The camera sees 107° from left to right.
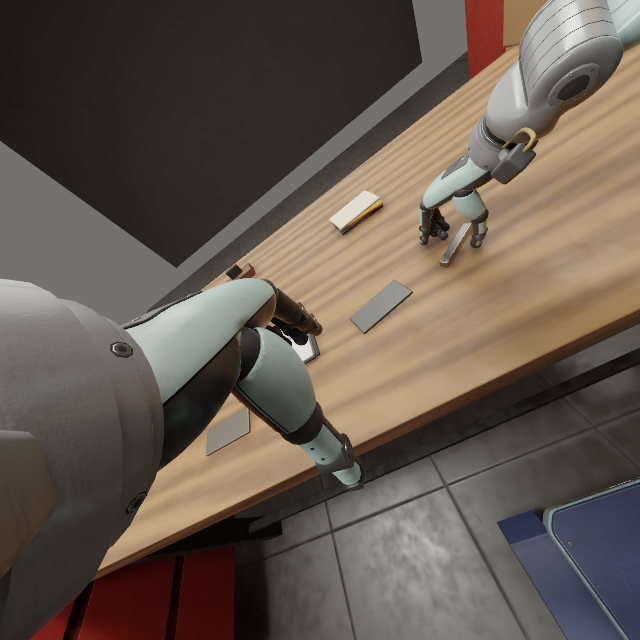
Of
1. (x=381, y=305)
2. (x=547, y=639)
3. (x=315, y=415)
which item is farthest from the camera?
(x=547, y=639)

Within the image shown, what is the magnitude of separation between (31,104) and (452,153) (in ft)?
16.018

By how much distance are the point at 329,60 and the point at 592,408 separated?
4.549 m

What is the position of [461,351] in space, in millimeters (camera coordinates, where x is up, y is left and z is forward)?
(-42, -188, 311)

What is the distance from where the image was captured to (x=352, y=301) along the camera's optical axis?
0.465 metres

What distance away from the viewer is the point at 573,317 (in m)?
0.268

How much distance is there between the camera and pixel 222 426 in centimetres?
46.1

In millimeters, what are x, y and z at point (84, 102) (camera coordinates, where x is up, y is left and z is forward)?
(2677, 2898, 2879)

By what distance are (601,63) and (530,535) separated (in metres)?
0.947

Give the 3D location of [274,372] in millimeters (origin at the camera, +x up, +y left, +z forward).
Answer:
(-20, 17, 88)

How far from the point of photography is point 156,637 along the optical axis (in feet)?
2.082

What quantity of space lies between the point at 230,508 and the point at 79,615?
634 millimetres

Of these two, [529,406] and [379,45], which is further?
[379,45]

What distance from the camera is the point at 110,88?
2.856 metres

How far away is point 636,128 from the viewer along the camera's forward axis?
1.143 feet

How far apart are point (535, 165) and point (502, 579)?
107.2 centimetres

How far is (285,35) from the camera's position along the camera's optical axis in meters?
2.917

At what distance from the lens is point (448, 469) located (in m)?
0.872

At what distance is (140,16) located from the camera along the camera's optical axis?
257.2 cm

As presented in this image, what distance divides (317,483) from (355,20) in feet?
16.300

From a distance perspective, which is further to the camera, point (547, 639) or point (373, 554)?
point (373, 554)

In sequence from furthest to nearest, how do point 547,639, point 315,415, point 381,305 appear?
1. point 547,639
2. point 381,305
3. point 315,415

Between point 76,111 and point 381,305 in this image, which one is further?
point 76,111
